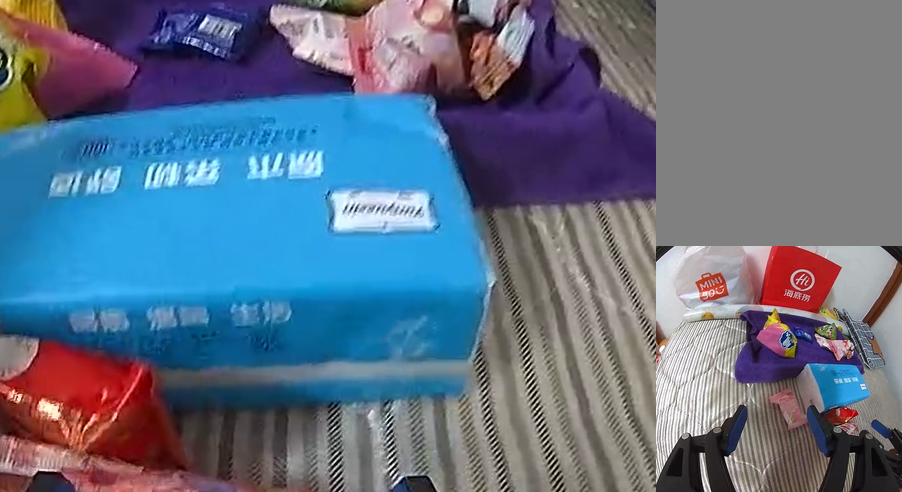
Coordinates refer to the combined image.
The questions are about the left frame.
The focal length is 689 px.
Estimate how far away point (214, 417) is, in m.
0.205
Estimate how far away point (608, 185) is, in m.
0.241
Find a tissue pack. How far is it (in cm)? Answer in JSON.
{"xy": [219, 249], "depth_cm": 17.0}
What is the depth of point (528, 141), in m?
0.228
